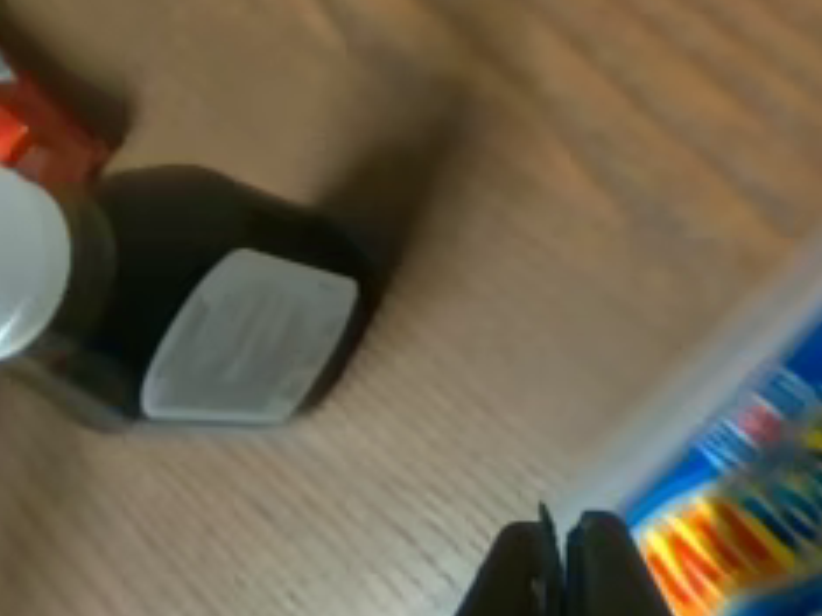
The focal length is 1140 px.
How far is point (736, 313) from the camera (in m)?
0.232
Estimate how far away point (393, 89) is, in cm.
26.8
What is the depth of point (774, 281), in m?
0.231
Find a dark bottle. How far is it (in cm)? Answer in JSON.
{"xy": [176, 288], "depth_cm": 19.4}
